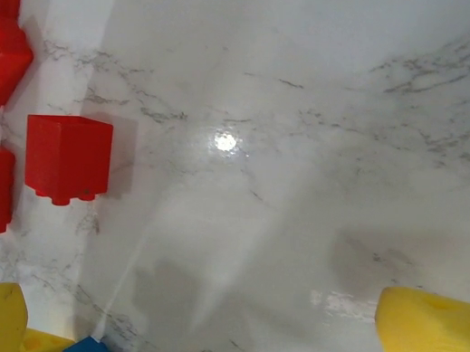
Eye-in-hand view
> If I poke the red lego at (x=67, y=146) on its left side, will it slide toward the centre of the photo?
Yes.
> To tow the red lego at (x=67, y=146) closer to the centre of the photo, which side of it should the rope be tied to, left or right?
Right.
